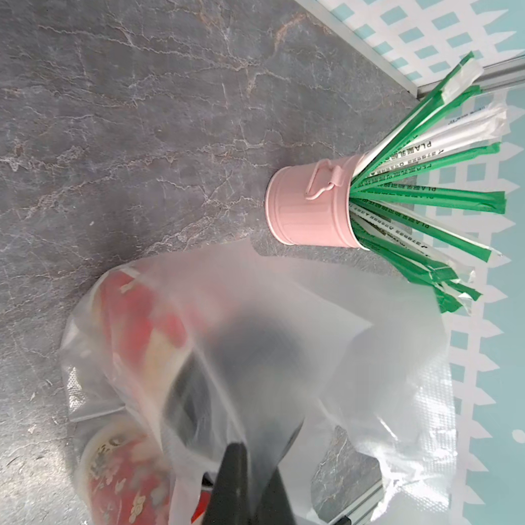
The lateral shift required before the jaws line up with the pink straw pot seen at (308,193) is 67 mm to the right.
The gripper's remaining advance to be level with the pink straw pot seen at (308,193) is 289 mm.
